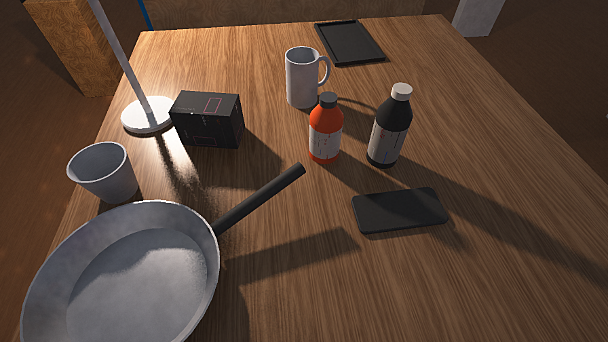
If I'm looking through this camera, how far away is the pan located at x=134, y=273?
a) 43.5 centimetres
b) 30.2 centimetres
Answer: a)
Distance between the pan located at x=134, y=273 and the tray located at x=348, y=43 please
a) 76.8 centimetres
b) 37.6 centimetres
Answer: a)
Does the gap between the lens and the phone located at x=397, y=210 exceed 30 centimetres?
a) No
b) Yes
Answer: b)
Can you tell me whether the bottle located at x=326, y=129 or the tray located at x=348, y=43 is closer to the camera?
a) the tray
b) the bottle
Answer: b)
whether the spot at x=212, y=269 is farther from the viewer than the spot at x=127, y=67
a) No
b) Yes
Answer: a)
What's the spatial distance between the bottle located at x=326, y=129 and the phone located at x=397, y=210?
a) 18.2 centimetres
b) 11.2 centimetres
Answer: a)
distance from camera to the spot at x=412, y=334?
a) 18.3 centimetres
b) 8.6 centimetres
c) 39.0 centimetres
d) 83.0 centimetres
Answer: c)
